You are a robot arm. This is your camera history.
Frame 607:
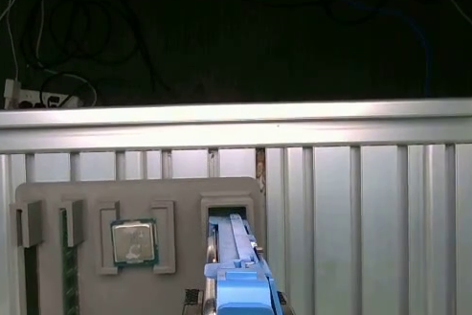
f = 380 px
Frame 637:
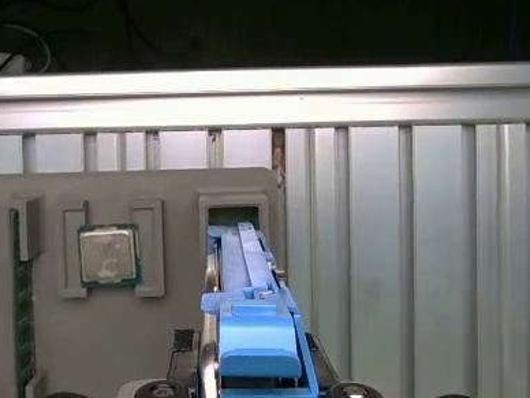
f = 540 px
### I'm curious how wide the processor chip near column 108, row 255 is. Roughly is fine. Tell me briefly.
Looks like 4 centimeters.

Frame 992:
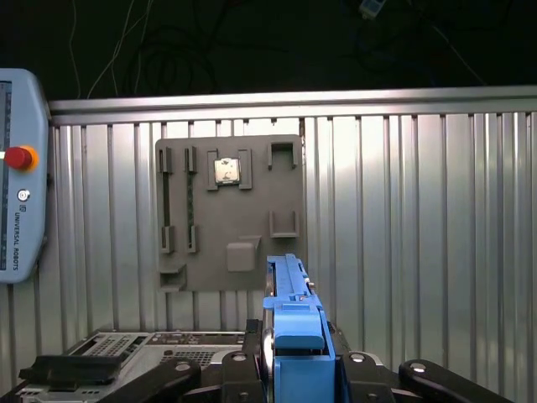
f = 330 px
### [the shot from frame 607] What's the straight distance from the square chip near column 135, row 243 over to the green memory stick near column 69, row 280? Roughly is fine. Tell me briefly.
About 6 centimeters.

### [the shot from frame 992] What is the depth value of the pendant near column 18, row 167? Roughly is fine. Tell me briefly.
Depth: 43 centimeters.

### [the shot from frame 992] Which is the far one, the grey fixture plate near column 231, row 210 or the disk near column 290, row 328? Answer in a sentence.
The grey fixture plate sits farther back.

